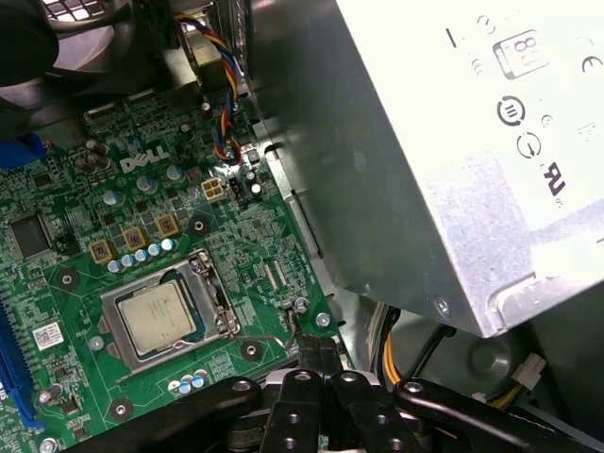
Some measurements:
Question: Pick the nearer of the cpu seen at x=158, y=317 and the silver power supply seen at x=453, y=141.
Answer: The silver power supply

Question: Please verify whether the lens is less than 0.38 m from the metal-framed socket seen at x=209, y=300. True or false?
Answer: True

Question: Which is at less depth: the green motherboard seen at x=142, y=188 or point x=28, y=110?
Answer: Point x=28, y=110

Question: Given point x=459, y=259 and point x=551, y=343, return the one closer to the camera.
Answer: Point x=459, y=259

